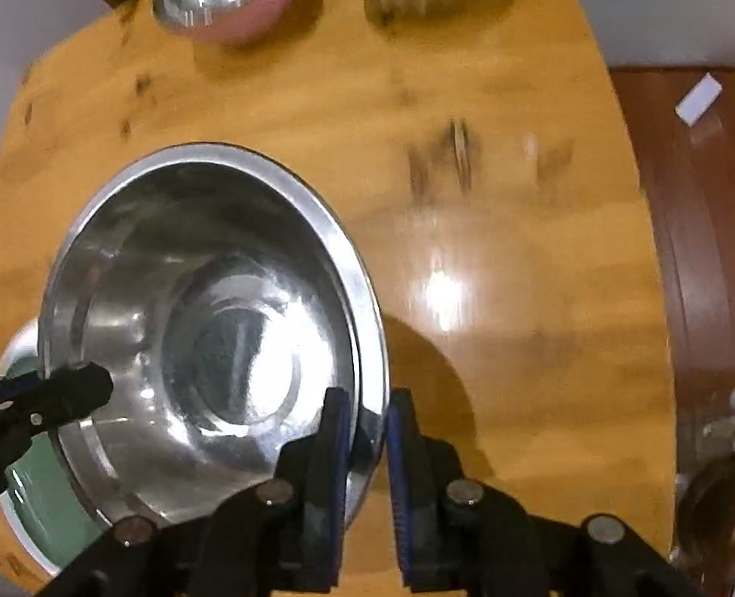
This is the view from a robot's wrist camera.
estimated depth of the spot at column 454, row 310 (cm) = 24.7
the spot at column 341, row 188 distance from viewpoint (cm) = 28.0
lens-to-spot at column 111, row 583 distance (cm) = 5.2
